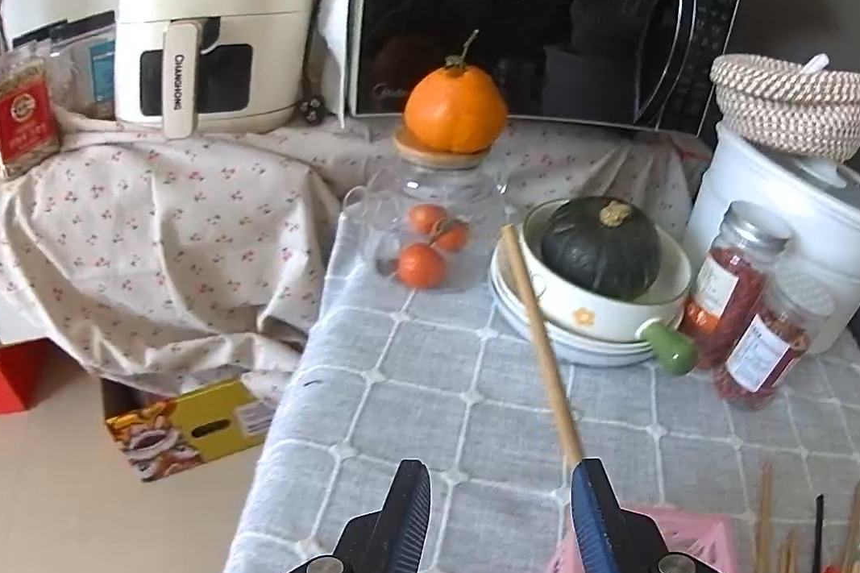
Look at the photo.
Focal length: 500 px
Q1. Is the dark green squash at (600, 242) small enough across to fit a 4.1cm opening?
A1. No

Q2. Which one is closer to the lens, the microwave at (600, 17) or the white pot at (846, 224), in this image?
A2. The white pot

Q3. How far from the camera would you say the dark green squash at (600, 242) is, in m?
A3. 0.369m

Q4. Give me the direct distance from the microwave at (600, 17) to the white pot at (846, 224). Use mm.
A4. 341mm

